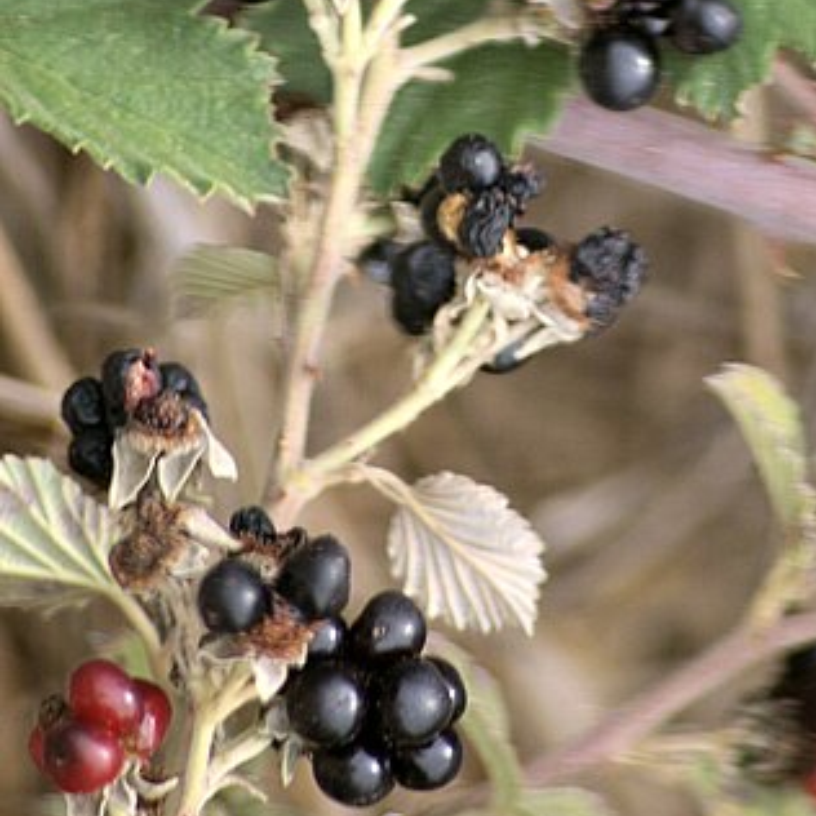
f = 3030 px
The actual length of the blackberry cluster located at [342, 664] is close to 16 millimeters.
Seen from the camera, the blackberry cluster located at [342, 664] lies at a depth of 144 millimeters.
